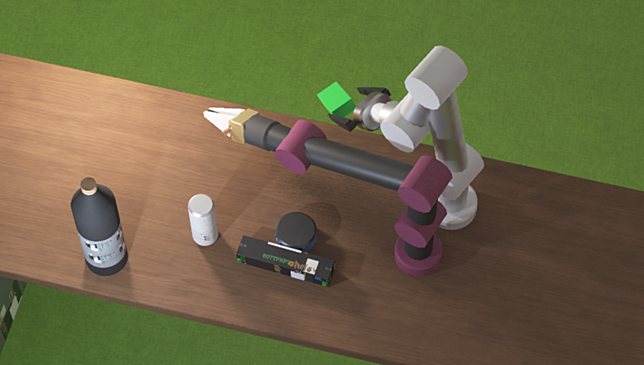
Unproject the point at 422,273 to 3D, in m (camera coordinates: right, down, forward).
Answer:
(0.205, 0.185, 3.778)

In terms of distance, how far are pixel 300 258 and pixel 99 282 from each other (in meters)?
0.41

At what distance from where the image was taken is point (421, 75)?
345.1 cm

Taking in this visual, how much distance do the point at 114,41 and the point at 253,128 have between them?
1.44 m

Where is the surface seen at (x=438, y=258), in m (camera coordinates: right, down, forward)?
(0.237, 0.155, 3.774)

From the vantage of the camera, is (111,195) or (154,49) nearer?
(111,195)

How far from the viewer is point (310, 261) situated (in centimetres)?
376.9

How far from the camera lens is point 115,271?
12.454 feet

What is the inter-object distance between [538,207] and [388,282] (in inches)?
14.12

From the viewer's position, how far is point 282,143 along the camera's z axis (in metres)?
3.70

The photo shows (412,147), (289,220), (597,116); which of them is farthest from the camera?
(597,116)

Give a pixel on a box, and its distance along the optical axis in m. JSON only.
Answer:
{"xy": [285, 261], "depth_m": 3.770}

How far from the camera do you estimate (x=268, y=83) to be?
5.02 meters

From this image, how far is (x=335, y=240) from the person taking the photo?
383.4 centimetres

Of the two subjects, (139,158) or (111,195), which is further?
(139,158)

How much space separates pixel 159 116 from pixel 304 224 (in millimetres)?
421

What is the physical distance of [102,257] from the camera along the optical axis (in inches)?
146.65

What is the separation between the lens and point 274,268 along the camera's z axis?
3.78 meters
